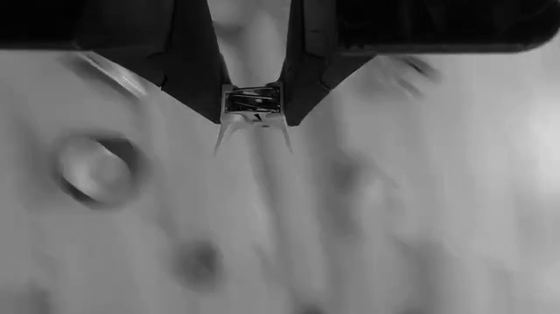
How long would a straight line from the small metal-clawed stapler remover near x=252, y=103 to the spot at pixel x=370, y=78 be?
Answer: 205 millimeters.
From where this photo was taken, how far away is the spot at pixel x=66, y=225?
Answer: 264 millimeters.
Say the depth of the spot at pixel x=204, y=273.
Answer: 275 millimeters.
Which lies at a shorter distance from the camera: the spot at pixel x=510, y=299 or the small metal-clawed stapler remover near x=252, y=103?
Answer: The small metal-clawed stapler remover near x=252, y=103.
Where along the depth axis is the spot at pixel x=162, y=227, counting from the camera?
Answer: 271 millimeters.
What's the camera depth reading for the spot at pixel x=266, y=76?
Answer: 262 millimeters.
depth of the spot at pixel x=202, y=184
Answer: 269 millimeters.
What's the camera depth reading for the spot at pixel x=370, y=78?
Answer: 268 millimeters.
